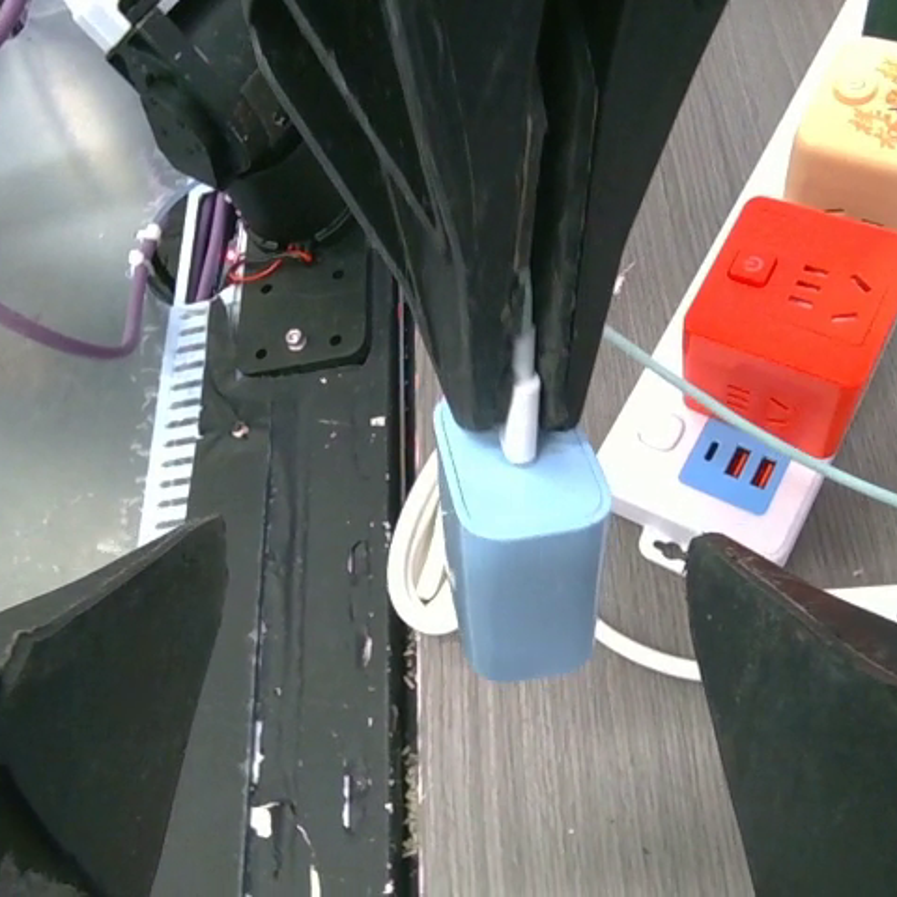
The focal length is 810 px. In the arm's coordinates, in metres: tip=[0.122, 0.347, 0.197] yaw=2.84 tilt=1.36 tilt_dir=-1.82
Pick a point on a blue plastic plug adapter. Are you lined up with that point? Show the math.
Blue plastic plug adapter: at (522, 514)
Going straight down, the gripper lands at: (453, 542)
Offset right in the picture: about 0.015 m
Offset up in the picture: about -0.003 m
Picture right, in the arm's axes = (cos(yaw), sin(yaw)) = (cos(2.84), sin(2.84)) = (-0.955, 0.297)
Picture up, in the arm's axes = (-sin(yaw), cos(yaw)) = (-0.297, -0.955)
Move = offset right * picture right + offset up * picture up = 0.015 * (-0.955, 0.297) + (-0.003) * (-0.297, -0.955) = (-0.013, 0.007) m
Target = tip + move = (0.122, 0.347) + (-0.013, 0.007) = (0.109, 0.354) m
Distance to move = sqrt((-0.013)^2 + 0.007^2) = 0.015 m
Lined up (within 0.02 m)? 0.015 < 0.02, so yes
